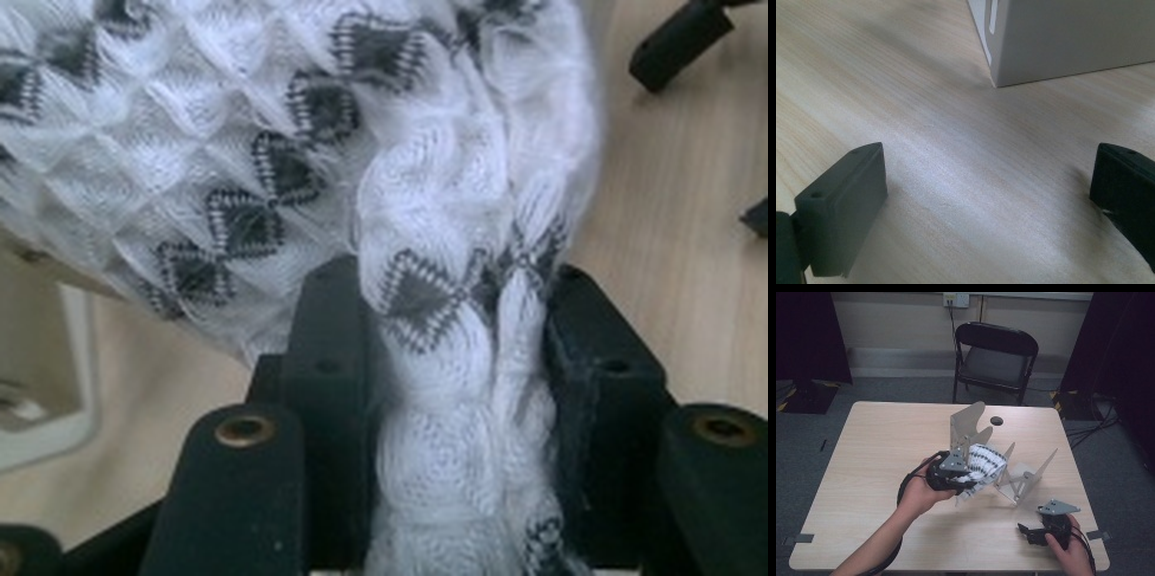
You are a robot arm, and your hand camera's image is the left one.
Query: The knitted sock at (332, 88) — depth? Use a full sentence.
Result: The range from the camera to the knitted sock at (332, 88) is 9.2 centimetres.
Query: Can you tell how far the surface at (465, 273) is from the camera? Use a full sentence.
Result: The surface at (465, 273) lies at roughly 8.7 centimetres from the camera.
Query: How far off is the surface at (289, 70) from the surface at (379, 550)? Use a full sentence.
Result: The estimated distance from the surface at (289, 70) to the surface at (379, 550) is 5.9 centimetres.
